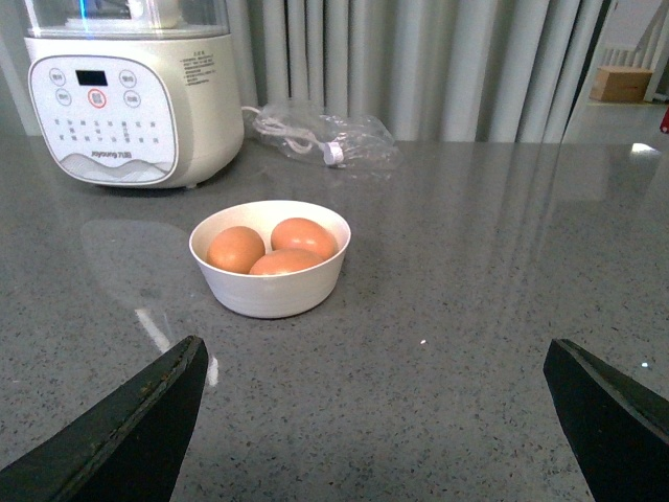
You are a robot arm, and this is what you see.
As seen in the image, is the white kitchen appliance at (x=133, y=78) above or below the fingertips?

In the image, the white kitchen appliance at (x=133, y=78) is above the fingertips.

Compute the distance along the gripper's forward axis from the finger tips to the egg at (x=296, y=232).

Approx. 216 millimetres.

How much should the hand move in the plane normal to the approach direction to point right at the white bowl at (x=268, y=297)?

Move 53 millimetres left and 92 millimetres down.

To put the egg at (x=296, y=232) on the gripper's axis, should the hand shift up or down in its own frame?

Go down.

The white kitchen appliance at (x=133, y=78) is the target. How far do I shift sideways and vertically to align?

Correction is 207 millimetres left and 18 millimetres up.

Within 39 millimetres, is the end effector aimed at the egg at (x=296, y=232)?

Nope.

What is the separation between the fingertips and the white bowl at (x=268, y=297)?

Something like 183 millimetres.

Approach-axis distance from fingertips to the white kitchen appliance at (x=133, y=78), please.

Approximately 360 millimetres.

